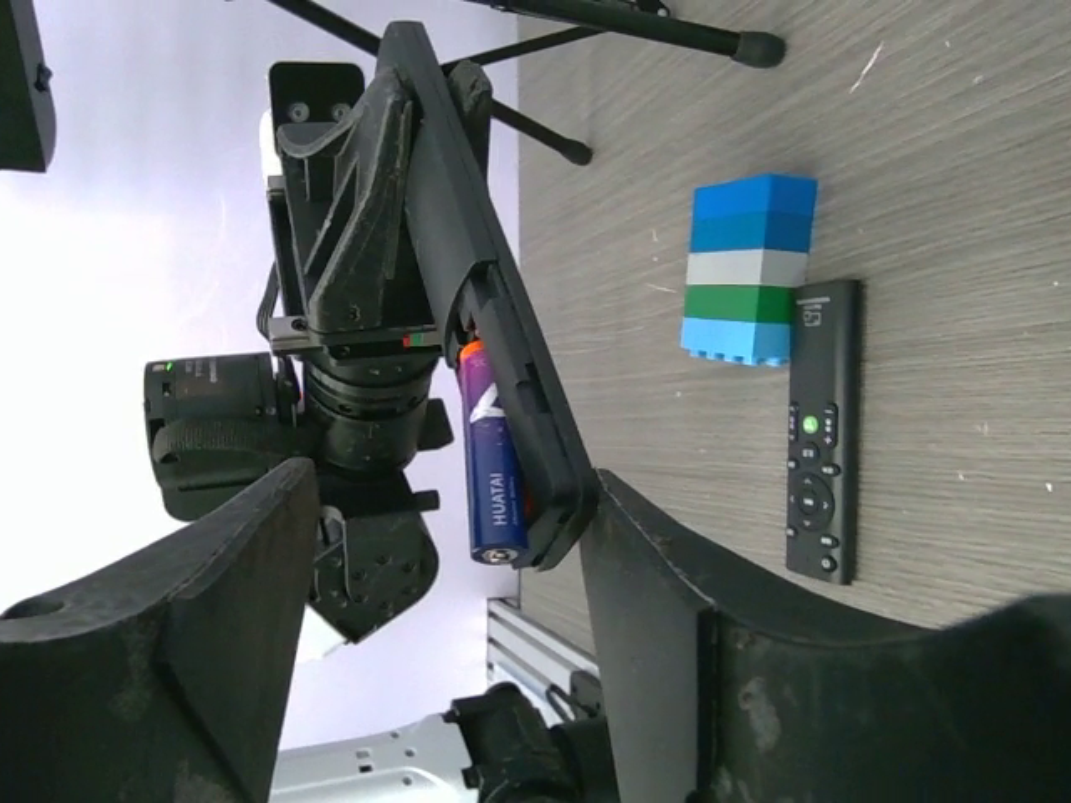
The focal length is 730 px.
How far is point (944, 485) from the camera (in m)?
0.316
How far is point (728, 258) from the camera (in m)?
0.404
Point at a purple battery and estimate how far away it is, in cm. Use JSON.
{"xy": [494, 469], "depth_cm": 13.3}
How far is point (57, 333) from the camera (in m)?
0.683
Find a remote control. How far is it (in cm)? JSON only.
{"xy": [824, 405], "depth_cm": 36.2}
